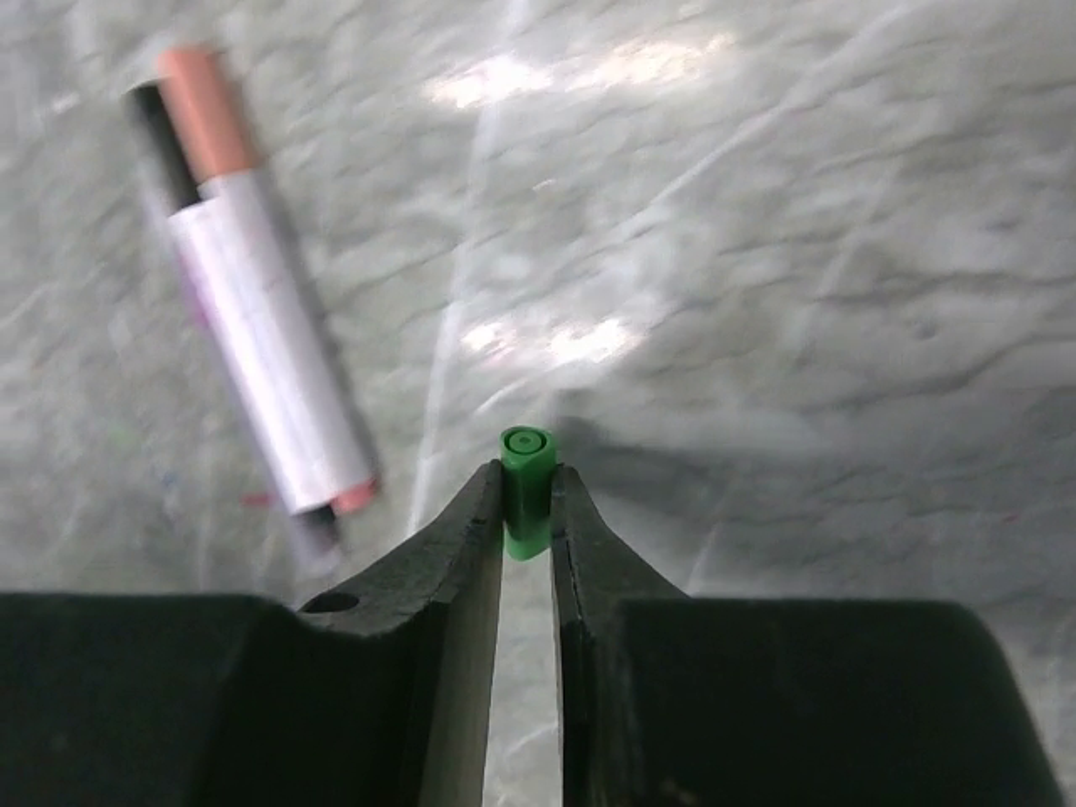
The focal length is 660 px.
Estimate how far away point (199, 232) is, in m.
0.169
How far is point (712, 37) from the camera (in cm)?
11.4
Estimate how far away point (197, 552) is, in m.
0.244
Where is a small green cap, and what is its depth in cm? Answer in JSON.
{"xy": [528, 449], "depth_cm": 14.0}
